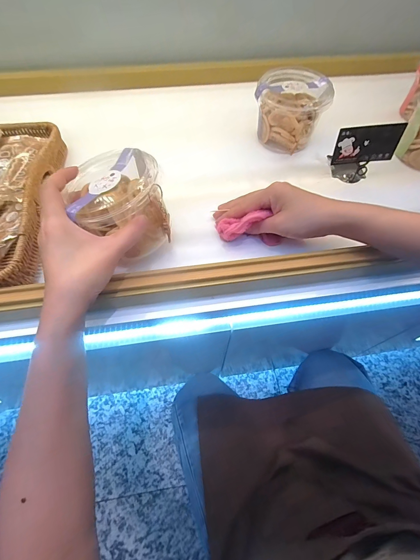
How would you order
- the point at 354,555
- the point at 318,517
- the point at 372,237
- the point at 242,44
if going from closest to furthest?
the point at 354,555 < the point at 372,237 < the point at 318,517 < the point at 242,44

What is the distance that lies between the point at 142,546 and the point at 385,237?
88.9 cm

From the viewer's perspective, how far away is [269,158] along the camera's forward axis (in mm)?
513

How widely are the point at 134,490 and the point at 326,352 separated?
2.053ft

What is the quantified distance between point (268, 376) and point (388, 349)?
0.423 metres

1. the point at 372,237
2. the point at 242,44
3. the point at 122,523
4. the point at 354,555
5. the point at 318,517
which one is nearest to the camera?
the point at 354,555

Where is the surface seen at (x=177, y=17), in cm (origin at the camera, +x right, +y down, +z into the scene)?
(-8.9, -71.8, 75.0)

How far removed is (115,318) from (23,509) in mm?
179

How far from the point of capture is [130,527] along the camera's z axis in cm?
70.4

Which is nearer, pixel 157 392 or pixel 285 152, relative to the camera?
pixel 285 152

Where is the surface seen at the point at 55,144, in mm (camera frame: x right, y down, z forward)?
(-238, -209, 424)

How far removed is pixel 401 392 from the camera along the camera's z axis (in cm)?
86.5

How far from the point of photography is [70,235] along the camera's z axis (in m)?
0.260

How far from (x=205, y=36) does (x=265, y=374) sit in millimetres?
1021

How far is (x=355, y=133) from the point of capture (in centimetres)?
37.9

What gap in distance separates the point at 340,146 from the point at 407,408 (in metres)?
0.852

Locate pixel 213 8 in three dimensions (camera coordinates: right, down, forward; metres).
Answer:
(0.009, -0.725, 0.733)

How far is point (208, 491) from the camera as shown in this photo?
0.502 meters

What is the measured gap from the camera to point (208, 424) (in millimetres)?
563

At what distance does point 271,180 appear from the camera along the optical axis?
0.512 metres

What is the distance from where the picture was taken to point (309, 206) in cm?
32.8

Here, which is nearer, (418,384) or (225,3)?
(225,3)
